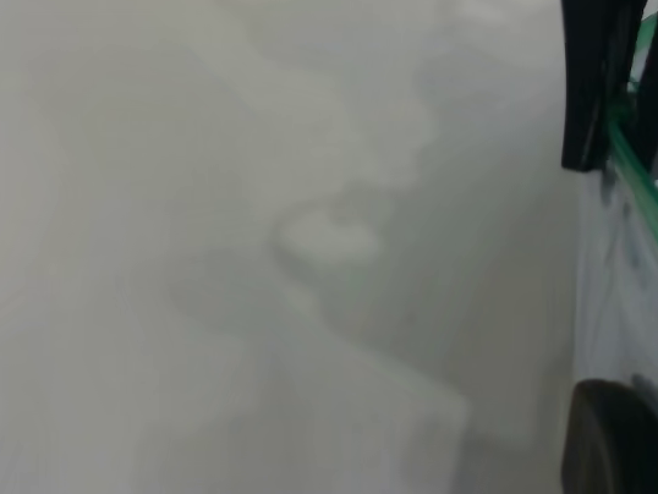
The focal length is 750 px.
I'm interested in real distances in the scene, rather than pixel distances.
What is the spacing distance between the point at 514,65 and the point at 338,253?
0.505 feet

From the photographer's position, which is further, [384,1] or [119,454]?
[384,1]

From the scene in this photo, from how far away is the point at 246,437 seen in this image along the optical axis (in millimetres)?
284

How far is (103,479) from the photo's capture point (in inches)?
10.90

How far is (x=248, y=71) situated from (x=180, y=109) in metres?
0.044

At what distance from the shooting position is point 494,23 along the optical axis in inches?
16.66

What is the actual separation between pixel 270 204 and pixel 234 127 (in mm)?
55

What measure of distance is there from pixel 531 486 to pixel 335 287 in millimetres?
113

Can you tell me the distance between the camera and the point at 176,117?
15.38 inches

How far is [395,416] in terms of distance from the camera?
0.936ft

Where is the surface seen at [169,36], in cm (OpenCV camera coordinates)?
(-8.9, -11.8, 42.9)

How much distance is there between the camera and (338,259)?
0.332 metres

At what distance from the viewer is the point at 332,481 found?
272mm

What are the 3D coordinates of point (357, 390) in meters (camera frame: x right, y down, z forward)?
(0.011, 0.057, 0.293)

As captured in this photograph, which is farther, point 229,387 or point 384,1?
point 384,1

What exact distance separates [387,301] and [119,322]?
11.3 cm

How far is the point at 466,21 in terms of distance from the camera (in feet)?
1.396

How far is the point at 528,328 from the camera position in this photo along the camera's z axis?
0.306 m

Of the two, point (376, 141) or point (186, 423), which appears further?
point (376, 141)

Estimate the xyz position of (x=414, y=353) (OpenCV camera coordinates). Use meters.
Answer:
(0.034, 0.044, 0.302)

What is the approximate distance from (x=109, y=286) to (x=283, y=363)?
0.285 feet
